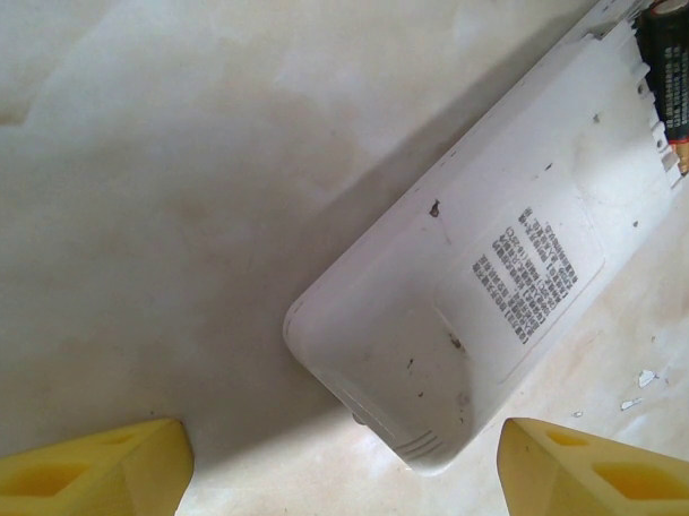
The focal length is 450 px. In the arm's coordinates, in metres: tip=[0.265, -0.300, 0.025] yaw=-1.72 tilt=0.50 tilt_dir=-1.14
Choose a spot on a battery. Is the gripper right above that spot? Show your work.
Battery: pixel (671, 23)
Going straight down, the gripper lands at: (318, 413)
Error right in the picture ≈ 0.074 m
Error up in the picture ≈ 0.087 m
Picture right, in the arm's axes = (cos(yaw), sin(yaw)) = (cos(-1.72), sin(-1.72)) = (-0.149, -0.989)
Picture up, in the arm's axes = (-sin(yaw), cos(yaw)) = (0.989, -0.149)
Move = error right × picture right + error up × picture up = 0.074 × (-0.149, -0.989) + 0.087 × (0.989, -0.149) = (0.075, -0.086) m
Goal = tip + move = (0.265, -0.300) + (0.075, -0.086) = (0.340, -0.386) m
Distance to move = √(0.075² + (-0.086)²) = 0.114 m
Lined up (within 0.02 m)? 0.114 ≥ 0.02, so no
